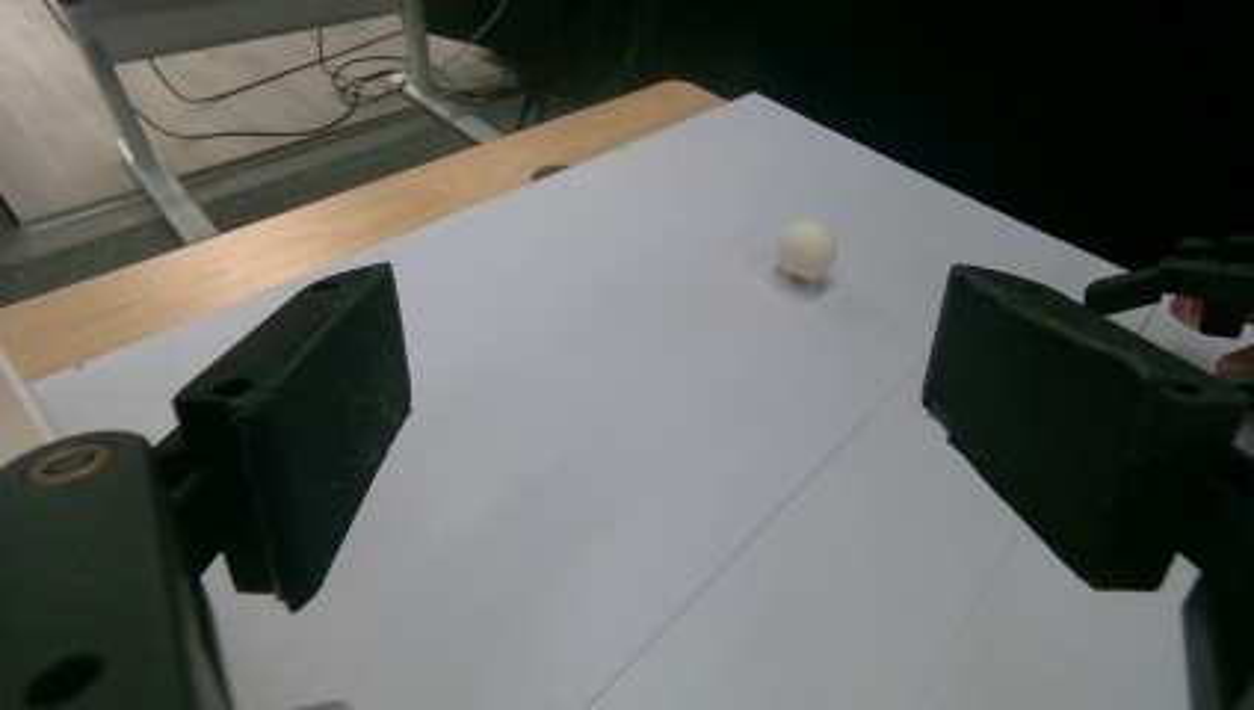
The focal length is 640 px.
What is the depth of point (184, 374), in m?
0.333
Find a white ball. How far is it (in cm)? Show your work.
Location: (808, 244)
Edge pixels: (779, 251), (835, 251)
Size in the image = 835 - 779 = 56 px
Real size ≈ 3.7 cm
Depth = focal length · real size / size in the image = 640 · 3.7 / 56 = 42.3 cm
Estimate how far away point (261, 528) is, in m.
0.069
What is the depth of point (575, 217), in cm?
47.0
